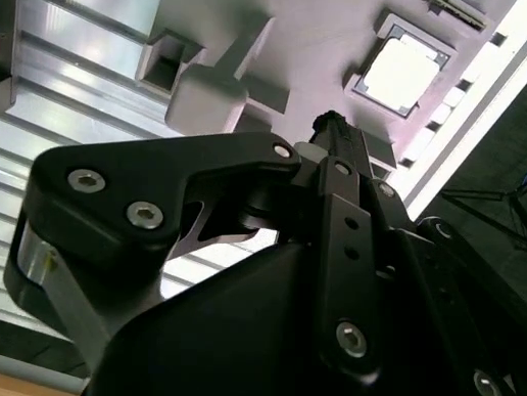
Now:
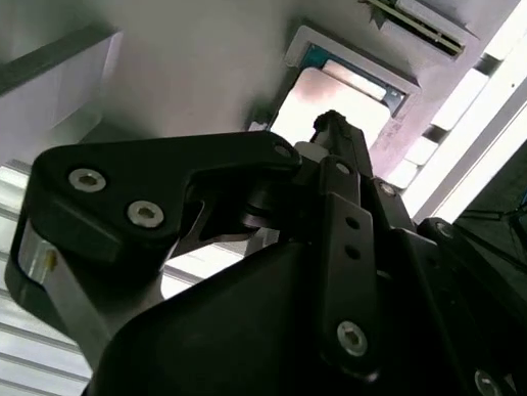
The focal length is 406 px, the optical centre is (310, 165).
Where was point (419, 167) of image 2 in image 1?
[452, 108]
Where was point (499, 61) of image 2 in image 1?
[505, 37]
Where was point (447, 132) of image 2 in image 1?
[471, 84]
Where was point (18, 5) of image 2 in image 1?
[213, 0]
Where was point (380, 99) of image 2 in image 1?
[433, 59]
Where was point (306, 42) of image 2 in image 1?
[392, 23]
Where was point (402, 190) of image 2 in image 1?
[440, 125]
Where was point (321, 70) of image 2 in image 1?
[399, 40]
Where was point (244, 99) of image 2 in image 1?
[345, 61]
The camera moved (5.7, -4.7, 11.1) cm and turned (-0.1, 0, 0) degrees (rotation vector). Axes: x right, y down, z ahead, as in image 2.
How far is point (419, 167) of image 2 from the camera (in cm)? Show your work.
In image 1: (452, 108)
Lens distortion: small
With the camera's turn undone = (452, 108) rotated by (0.1, 0, 0) degrees = (452, 107)
Shift in y = 107 - 167 = -60 px
Pixels from centre = 107 - 165 = -58 px
Depth = (focal length * move down - pixels from centre * move ahead) / shift = (406 * (-4.7) - (-58) * 11.1) / (-60) = (-1908.2 - (-643.8)) / (-60) = -1264.4 / (-60) = 21.1 cm
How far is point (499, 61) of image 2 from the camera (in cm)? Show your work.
In image 1: (505, 37)
Lens distortion: small
With the camera's turn undone = (505, 37) rotated by (0.1, 0, 0) degrees = (505, 36)
Shift in y = 36 - 61 = -25 px
Pixels from centre = 36 - 165 = -129 px
Depth = (focal length * move down - pixels from centre * move ahead) / shift = (406 * (-4.7) - (-129) * 11.1) / (-25) = (-1908.2 - (-1431.9)) / (-25) = -476.3 / (-25) = 19.1 cm
